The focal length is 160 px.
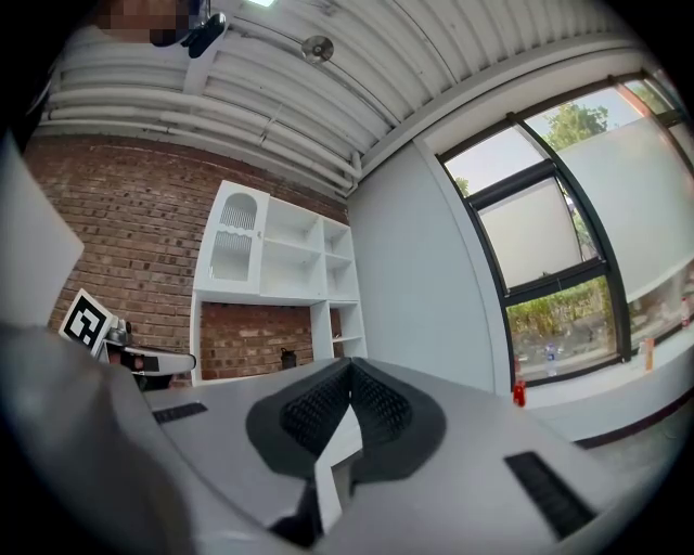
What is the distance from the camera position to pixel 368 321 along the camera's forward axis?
146.2 centimetres

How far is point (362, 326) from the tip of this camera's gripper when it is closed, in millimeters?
1074

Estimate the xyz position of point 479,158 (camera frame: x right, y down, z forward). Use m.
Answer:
(1.198, -1.102, 1.073)

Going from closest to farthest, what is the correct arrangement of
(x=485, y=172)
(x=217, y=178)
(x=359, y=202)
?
(x=217, y=178), (x=485, y=172), (x=359, y=202)

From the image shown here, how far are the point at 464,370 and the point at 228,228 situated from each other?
5.152ft

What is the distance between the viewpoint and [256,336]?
3.026 feet

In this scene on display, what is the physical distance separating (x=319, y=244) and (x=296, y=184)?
89.6cm

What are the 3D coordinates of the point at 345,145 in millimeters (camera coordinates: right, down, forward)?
(-51, -1477, 1538)

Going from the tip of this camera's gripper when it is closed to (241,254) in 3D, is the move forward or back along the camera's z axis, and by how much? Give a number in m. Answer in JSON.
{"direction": "forward", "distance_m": 0.615}

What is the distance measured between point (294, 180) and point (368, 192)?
807 mm

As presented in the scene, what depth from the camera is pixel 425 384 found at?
66 mm

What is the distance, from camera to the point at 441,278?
3.405 ft

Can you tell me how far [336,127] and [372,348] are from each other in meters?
2.170

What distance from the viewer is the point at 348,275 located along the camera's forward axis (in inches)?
50.35

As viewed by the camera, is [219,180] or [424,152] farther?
[424,152]

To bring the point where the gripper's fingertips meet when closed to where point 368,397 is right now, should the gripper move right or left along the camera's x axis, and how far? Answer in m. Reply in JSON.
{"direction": "right", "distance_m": 0.017}

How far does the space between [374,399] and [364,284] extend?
1485 millimetres

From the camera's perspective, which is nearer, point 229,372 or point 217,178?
point 229,372

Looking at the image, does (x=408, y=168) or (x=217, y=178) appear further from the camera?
(x=408, y=168)

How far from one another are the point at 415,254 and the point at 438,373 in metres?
0.876

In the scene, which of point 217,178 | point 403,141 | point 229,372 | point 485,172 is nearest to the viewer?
point 229,372

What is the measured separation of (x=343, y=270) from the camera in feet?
4.384

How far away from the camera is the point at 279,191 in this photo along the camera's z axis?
1.347 m

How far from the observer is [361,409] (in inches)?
3.39

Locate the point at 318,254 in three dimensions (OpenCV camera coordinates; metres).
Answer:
(-0.216, -0.162, 1.096)

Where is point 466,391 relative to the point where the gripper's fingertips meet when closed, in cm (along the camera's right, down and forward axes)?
(5.9, -0.3, -5.2)

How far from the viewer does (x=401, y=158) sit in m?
1.413
